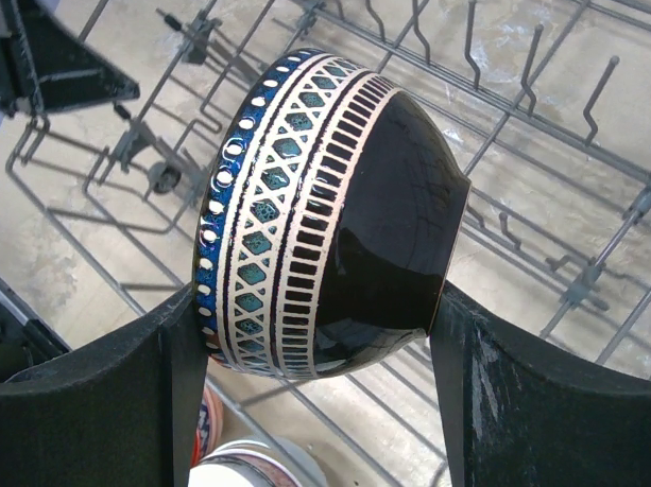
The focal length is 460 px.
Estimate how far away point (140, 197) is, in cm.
50.5
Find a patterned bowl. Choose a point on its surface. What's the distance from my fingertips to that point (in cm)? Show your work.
Where the fingertips would meet: at (321, 287), depth: about 15.0 cm
Patterned bowl: at (335, 203), depth: about 10.7 cm
Forward = object depth - fingertip depth = 10.7 - 15.0 = -4.3 cm
Right of the fingertips: about 0.4 cm
Down from the fingertips: about -2.4 cm
Distance = sqrt(forward^2 + right^2 + down^2) = sqrt((-4.3)^2 + 0.4^2 + (-2.4)^2) = 4.9 cm
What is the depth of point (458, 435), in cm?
10.9
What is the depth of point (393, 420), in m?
0.378
